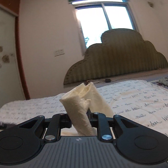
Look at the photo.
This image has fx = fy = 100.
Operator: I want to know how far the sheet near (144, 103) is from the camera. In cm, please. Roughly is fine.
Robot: about 36 centimetres
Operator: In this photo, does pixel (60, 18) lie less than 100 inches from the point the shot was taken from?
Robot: yes
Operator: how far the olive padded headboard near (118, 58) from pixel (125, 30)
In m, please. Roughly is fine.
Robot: about 0.52 metres
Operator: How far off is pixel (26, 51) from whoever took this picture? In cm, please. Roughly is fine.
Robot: about 133 centimetres
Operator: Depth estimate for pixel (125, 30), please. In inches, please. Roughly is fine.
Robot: about 53 inches
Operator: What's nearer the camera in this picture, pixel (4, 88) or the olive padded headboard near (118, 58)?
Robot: pixel (4, 88)
